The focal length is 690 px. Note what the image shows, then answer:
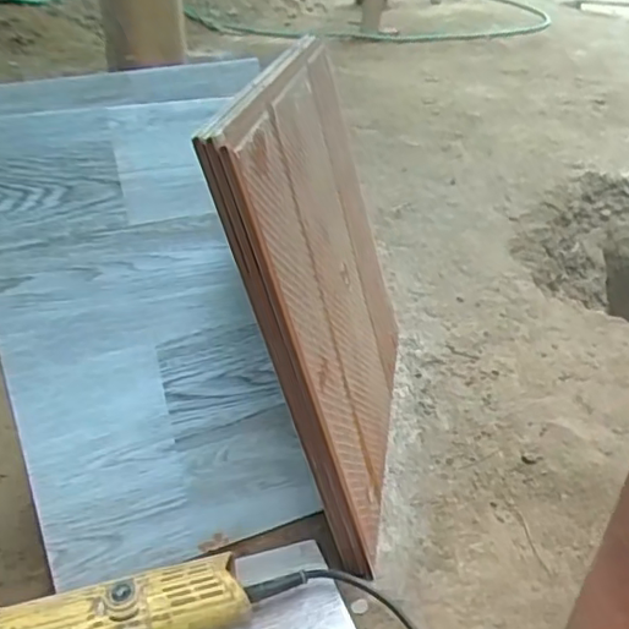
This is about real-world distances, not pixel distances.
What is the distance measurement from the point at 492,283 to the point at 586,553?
0.54 m

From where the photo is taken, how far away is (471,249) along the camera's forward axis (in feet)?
3.99

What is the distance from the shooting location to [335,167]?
687mm

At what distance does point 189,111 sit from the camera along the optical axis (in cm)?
59.9

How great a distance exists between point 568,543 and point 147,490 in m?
0.40

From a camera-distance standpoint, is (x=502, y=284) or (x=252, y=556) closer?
(x=252, y=556)

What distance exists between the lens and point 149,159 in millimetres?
587

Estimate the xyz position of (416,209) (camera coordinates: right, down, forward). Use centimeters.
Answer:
(19.9, -20.4, 134.3)

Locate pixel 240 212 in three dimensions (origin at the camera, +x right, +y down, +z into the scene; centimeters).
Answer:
(-4.8, -6.6, 44.8)

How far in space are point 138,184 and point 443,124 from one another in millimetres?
1434

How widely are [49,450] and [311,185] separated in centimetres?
31.3

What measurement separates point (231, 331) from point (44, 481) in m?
0.20

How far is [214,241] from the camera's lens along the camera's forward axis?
0.61 meters

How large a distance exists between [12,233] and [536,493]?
555 mm

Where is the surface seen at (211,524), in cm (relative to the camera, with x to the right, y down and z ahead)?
(-9.4, 19.1, 62.7)

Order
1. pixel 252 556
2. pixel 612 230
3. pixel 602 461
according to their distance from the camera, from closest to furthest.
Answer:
1. pixel 252 556
2. pixel 602 461
3. pixel 612 230

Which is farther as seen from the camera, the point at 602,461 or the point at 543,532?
the point at 602,461

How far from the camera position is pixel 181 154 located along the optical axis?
59.5 centimetres

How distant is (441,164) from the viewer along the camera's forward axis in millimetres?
1600

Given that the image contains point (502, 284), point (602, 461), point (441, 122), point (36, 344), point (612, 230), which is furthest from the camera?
point (441, 122)

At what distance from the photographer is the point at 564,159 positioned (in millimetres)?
1679

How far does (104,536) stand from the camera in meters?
0.59

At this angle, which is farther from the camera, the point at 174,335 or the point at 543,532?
the point at 543,532
